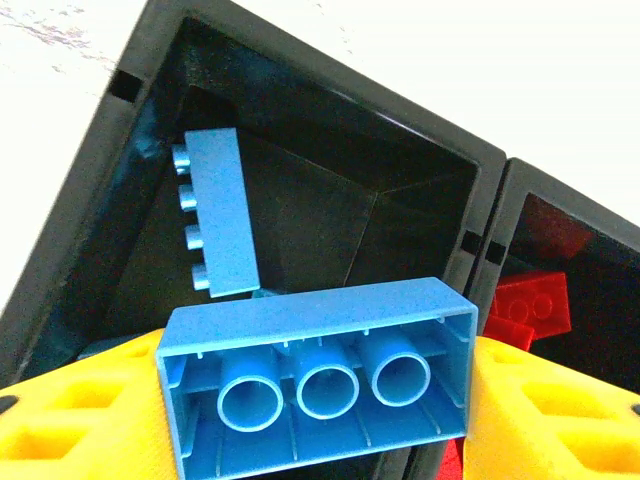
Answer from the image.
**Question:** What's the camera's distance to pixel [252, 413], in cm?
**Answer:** 8.1 centimeters

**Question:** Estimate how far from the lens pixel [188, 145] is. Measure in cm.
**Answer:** 14.5 centimeters

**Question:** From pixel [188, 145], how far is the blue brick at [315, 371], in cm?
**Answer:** 10.2 centimeters

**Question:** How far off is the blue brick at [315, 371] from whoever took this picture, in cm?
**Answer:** 7.9 centimeters

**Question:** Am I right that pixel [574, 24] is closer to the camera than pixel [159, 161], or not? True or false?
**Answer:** false

